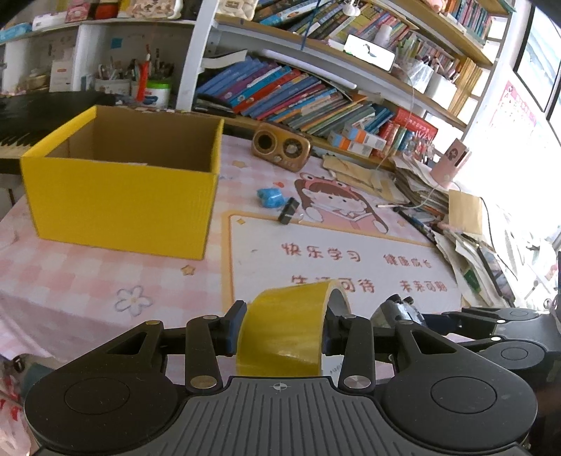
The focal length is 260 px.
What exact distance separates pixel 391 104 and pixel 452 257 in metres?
0.604

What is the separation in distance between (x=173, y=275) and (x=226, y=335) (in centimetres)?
20.7

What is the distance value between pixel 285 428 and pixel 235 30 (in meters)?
0.848

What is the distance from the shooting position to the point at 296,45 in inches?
23.49

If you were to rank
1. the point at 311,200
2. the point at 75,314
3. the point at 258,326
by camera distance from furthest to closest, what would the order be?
1. the point at 311,200
2. the point at 75,314
3. the point at 258,326

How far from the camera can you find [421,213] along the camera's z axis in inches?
26.46

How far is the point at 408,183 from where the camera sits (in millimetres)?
697

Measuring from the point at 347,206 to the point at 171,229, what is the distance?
1.297ft

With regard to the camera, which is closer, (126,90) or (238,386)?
(238,386)

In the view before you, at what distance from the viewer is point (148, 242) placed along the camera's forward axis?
27.3 centimetres

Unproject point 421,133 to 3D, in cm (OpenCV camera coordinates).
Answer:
(52.8, -41.1, 82.7)

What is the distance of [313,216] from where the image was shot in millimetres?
472

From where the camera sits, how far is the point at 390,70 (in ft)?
1.939

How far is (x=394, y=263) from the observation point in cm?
44.3

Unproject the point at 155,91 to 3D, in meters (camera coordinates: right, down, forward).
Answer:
(-0.364, -0.438, 0.602)

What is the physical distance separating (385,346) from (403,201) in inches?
28.05

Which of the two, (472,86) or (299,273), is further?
(472,86)

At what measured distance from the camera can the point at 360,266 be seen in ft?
1.319

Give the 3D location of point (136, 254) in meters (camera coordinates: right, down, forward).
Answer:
(-0.173, 0.014, 0.278)

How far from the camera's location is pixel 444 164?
69.2 cm

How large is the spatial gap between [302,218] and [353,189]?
26.0 cm

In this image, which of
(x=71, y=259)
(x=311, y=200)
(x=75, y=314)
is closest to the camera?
(x=75, y=314)

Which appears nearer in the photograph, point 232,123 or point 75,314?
point 75,314
